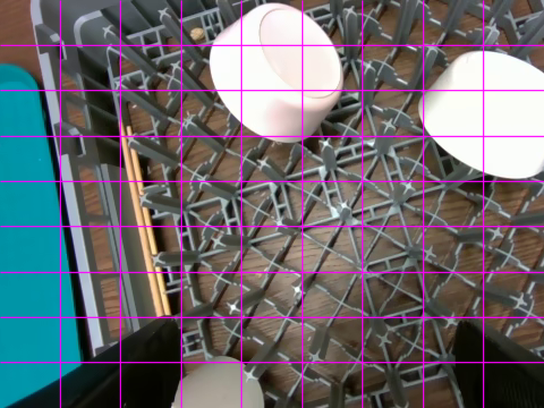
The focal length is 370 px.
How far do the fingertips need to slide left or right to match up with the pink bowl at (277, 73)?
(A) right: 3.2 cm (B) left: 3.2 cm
B
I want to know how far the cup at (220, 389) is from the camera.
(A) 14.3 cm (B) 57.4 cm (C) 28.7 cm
C
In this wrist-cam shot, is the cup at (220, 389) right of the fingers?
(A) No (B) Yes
A
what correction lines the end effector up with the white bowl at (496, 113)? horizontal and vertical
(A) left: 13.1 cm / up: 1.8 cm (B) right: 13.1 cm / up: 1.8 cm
B
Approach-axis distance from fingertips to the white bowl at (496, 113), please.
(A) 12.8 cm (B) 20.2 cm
B
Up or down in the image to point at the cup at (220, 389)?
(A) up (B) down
B
